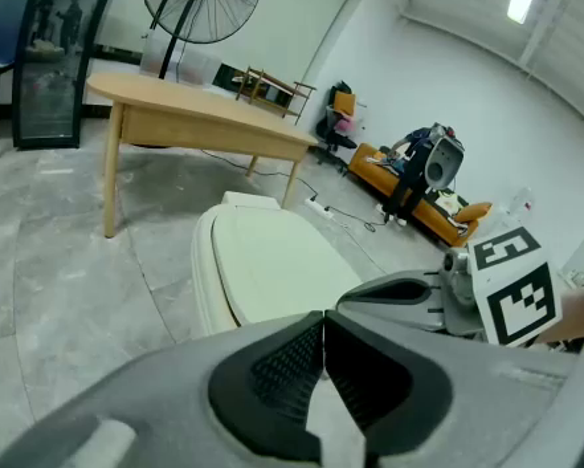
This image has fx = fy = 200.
Input: Am I right that the spot at pixel column 253, row 113 is closer to the camera than the point at pixel column 209, row 273, or not?
Output: no
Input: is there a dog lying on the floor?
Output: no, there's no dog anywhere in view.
Input: i need the depth for the spot at pixel column 306, row 82
Report lengths in feet. A rough figure will do.
Output: Close to 7 ft.
Input: Can you tell how far the spot at pixel column 270, row 163 is from the camera (feet)? A rough figure will do.
Output: It's roughly 6 ft from the lens.
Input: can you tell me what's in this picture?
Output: a tilted view of a room with a grey tiled floor, showing a gripper with black fingertips up front, a pale closed lid, a wooden table, a big fan, an orange couch and a person standing near it.
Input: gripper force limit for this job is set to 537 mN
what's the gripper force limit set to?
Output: the gripper force limit is 537 mN.
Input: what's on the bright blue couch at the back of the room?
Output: the couch is actually orange, and it has some clothes or fabric-like items on it.
